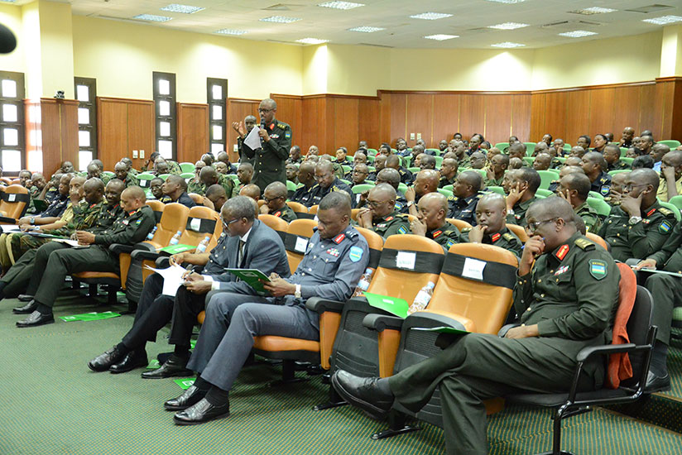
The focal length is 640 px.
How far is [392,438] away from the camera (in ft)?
9.92

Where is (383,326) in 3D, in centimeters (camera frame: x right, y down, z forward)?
(19, 45, 292)

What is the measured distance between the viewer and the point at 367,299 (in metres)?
3.02

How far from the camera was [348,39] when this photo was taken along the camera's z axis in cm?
1566

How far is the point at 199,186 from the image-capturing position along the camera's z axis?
27.3 feet

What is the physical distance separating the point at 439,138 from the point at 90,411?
50.5ft

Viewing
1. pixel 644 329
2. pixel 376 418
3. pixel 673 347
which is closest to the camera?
pixel 644 329

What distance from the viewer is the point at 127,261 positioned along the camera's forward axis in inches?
207

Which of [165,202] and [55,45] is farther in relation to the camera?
[55,45]

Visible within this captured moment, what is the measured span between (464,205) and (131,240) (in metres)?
2.77

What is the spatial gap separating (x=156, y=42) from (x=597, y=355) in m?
14.0

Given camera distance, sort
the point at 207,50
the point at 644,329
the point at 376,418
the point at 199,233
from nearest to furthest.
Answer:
the point at 644,329, the point at 376,418, the point at 199,233, the point at 207,50

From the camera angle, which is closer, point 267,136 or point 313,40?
point 267,136

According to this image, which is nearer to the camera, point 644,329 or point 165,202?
point 644,329

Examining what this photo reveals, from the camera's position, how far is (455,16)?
42.3 ft

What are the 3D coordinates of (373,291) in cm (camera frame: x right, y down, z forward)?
(18, 35, 353)

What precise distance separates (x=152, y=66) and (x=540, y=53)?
392 inches

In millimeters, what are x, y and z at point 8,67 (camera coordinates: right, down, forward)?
(-6566, -3164, 12625)

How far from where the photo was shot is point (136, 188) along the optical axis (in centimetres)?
545

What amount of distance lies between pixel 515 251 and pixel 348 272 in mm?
976

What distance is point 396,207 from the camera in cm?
505

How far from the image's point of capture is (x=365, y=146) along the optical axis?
1656 cm

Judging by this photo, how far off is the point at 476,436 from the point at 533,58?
16.4 m
